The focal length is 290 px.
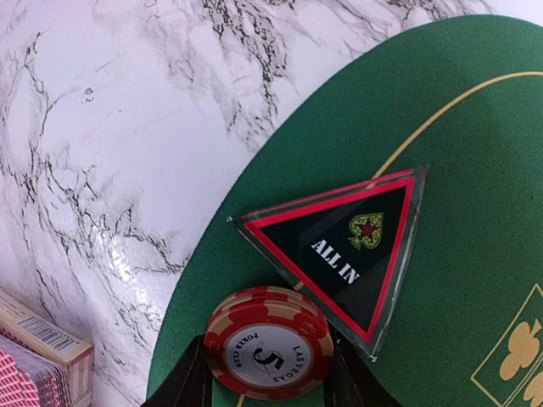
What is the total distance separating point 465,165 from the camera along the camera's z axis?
0.320ft

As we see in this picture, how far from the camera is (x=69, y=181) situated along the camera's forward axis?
102 millimetres

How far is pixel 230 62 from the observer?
0.337 ft

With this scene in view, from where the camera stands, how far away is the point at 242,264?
0.097 meters

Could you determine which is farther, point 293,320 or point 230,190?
point 230,190

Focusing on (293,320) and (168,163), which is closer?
(293,320)

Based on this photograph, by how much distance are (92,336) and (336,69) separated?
5.73 inches

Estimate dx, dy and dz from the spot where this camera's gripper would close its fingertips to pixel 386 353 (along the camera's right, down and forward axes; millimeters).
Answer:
(45, 6, 1)

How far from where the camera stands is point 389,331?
0.312 feet

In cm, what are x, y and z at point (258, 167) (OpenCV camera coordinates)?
(-0.2, -1.2, 9.9)

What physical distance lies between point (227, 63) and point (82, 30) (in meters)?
0.080

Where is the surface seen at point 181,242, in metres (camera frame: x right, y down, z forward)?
(-0.029, 0.014, 0.100)

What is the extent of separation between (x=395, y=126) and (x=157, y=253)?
9.9 centimetres

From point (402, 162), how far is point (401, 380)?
86 millimetres

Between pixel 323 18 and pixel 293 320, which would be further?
pixel 323 18

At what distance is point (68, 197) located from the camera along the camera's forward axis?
0.332 feet

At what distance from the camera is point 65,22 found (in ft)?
0.350

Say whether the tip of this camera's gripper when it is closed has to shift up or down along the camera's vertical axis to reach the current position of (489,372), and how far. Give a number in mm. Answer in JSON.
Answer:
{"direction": "down", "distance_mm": 29}

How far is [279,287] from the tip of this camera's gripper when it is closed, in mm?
23

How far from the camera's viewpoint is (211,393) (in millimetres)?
92

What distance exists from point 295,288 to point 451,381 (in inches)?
3.45

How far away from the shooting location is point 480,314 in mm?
94

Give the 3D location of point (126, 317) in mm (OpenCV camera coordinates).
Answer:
(-53, 45, 98)

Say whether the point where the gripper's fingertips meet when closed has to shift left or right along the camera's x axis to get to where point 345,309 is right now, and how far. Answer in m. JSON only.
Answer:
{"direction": "right", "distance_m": 0.026}

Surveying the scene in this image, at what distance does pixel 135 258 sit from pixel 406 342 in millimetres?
108
